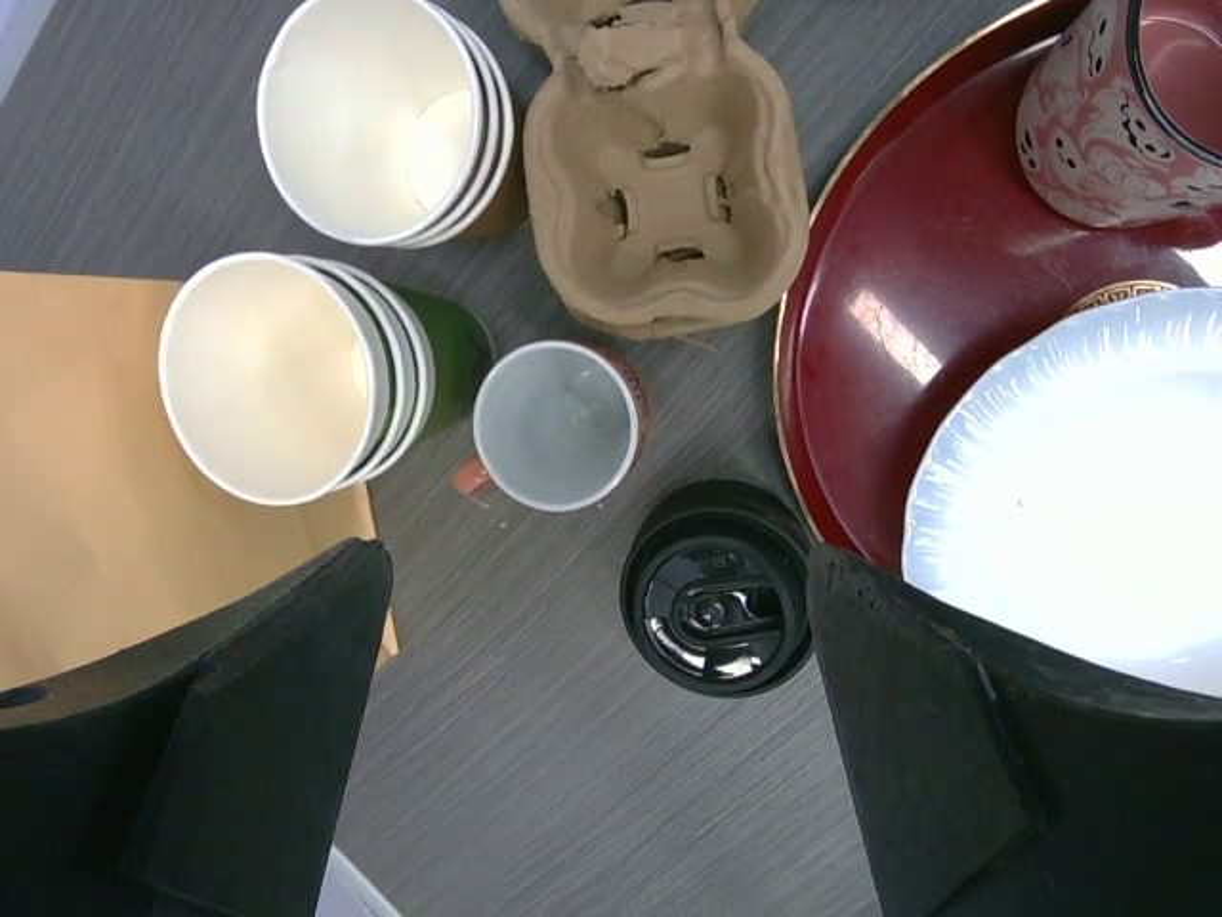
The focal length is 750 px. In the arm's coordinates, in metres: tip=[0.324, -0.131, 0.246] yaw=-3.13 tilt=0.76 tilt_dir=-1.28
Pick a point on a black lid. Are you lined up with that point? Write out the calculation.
Black lid: at (715, 572)
Going straight down, the gripper lands at: (719, 431)
Error right in the picture ≈ 0.006 m
Error up in the picture ≈ -0.051 m
Picture right, in the arm's axes = (cos(yaw), sin(yaw)) = (cos(-3.13), sin(-3.13)) = (-1.000, -0.012)
Picture up, in the arm's axes = (-sin(yaw), cos(yaw)) = (0.012, -1.000)
Move = error right × picture right + error up × picture up = 0.006 × (-1.000, -0.012) + (-0.051) × (0.012, -1.000) = (-0.007, 0.051) m
Goal = tip + move = (0.324, -0.131) + (-0.007, 0.051) = (0.317, -0.080) m
Distance to move = √((-0.007)² + 0.051²) = 0.051 m
Lined up (within 0.02 m)? 0.051 ≥ 0.02, so no
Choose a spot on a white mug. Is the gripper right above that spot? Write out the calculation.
White mug: at (562, 409)
Going straight down, the gripper lands at: (719, 431)
Error right in the picture ≈ -0.075 m
Error up in the picture ≈ 0.012 m
Picture right, in the arm's axes = (cos(yaw), sin(yaw)) = (cos(-3.13), sin(-3.13)) = (-1.000, -0.012)
Picture up, in the arm's axes = (-sin(yaw), cos(yaw)) = (0.012, -1.000)
Move = error right × picture right + error up × picture up = -0.075 × (-1.000, -0.012) + 0.012 × (0.012, -1.000) = (0.075, -0.011) m
Goal = tip + move = (0.324, -0.131) + (0.075, -0.011) = (0.399, -0.142) m
Distance to move = √(0.075² + (-0.011)²) = 0.076 m
Lined up (within 0.02 m)? 0.076 ≥ 0.02, so no
